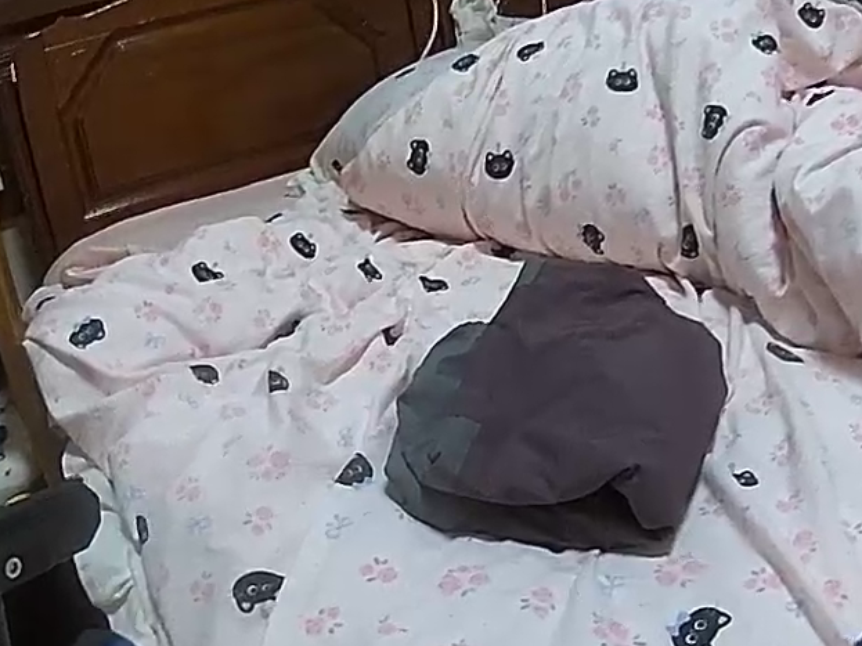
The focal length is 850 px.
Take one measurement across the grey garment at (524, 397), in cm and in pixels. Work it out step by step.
Real span ≈ 20.7 cm
Endpoints: (412, 379), (716, 430)
Span in the image = sqrt((716 - 412)^2 + (430 - 379)^2) = 308 px
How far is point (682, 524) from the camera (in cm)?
49.2
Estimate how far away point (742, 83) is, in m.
0.70
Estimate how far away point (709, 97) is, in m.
0.71
